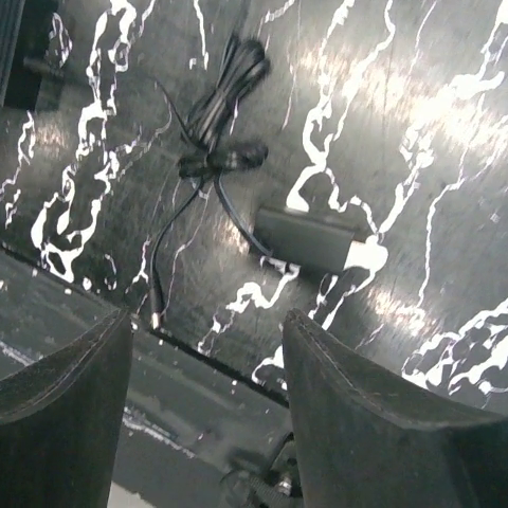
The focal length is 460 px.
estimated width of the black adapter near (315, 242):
3.1 cm
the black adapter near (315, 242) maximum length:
7.4 cm
